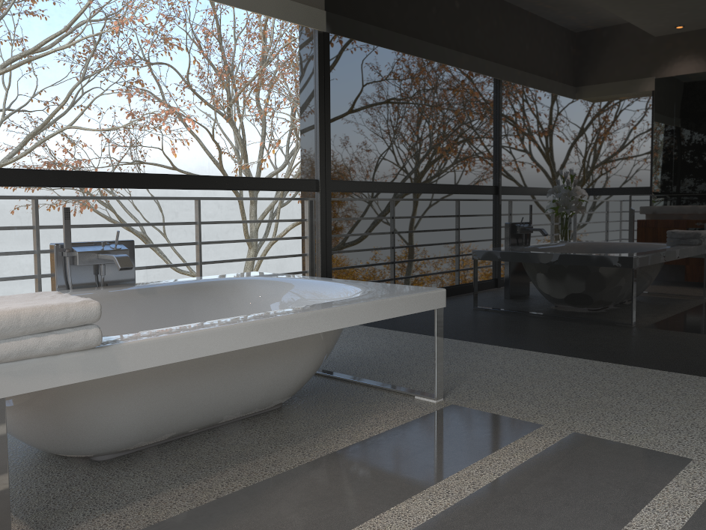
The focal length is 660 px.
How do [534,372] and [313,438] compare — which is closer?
[313,438]

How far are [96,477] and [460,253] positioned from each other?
272cm

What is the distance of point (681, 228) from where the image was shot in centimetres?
338

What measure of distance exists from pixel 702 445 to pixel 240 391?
1701 mm

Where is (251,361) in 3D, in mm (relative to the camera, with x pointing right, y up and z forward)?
(-377, -357, 2466)

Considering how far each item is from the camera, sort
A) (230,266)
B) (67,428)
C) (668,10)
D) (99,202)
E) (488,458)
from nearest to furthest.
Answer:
(67,428) → (488,458) → (668,10) → (230,266) → (99,202)

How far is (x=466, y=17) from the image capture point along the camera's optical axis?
13.6 ft

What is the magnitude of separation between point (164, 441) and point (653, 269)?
257cm

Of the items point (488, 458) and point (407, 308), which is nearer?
point (488, 458)

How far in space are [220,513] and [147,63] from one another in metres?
15.4

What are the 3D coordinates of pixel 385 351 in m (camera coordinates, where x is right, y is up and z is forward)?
(0.20, -0.52, 4.01)

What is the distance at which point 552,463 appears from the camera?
226cm

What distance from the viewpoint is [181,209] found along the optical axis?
5.74 m

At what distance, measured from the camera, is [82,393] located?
204cm

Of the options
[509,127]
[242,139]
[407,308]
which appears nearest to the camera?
[407,308]

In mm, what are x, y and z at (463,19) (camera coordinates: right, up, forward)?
(692, 1544, 4148)

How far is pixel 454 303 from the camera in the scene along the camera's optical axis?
4345 millimetres

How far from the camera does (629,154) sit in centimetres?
353

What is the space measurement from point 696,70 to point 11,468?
3459 mm

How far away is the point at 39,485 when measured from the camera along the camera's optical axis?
2.11m

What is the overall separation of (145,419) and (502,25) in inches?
121

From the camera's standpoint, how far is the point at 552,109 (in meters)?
3.80

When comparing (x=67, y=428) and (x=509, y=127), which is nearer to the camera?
(x=67, y=428)
